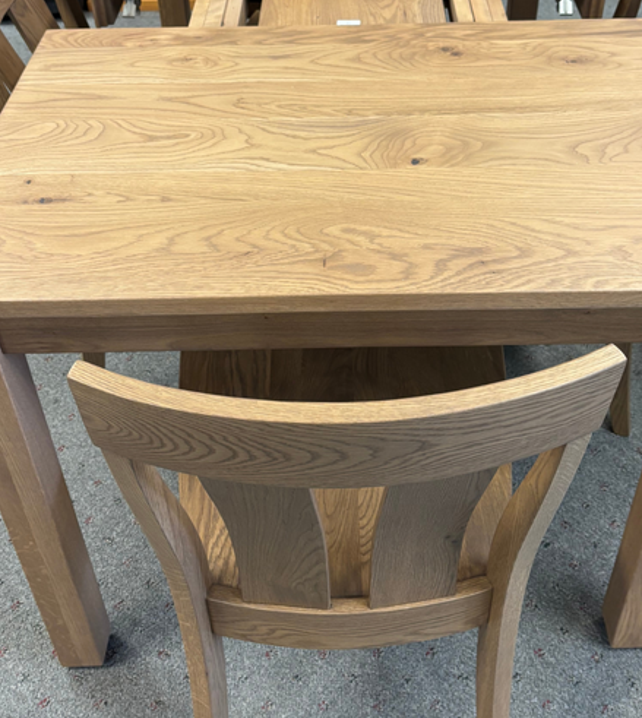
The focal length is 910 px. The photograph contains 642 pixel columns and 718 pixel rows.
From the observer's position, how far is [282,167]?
1.12 m

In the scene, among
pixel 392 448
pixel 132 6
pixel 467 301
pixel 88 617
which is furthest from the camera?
pixel 132 6

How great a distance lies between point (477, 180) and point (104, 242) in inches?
17.6

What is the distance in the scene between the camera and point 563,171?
3.62 feet

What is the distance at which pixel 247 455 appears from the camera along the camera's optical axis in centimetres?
75

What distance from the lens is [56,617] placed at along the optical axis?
4.47 ft

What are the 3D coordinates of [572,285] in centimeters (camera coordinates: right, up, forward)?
(26, 8, 95)

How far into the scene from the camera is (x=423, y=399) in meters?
0.70

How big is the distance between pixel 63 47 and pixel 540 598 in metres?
1.15

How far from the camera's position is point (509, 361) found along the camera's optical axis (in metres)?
1.91

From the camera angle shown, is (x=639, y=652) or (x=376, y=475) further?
(x=639, y=652)

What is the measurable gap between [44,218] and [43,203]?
0.10ft

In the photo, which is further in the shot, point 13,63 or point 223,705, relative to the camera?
point 13,63

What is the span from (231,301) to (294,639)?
41 cm

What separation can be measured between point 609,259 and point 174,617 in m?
0.92

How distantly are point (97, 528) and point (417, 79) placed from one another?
37.5 inches

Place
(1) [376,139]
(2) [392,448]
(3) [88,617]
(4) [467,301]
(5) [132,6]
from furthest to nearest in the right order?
1. (5) [132,6]
2. (3) [88,617]
3. (1) [376,139]
4. (4) [467,301]
5. (2) [392,448]

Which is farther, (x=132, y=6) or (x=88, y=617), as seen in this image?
(x=132, y=6)

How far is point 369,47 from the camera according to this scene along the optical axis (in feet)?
4.41

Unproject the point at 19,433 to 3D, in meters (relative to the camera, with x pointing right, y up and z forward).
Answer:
(-0.37, -0.09, 1.13)

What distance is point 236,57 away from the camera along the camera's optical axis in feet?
4.38

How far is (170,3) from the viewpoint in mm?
2003

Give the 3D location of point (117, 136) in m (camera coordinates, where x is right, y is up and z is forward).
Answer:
(-0.27, 0.29, 1.19)
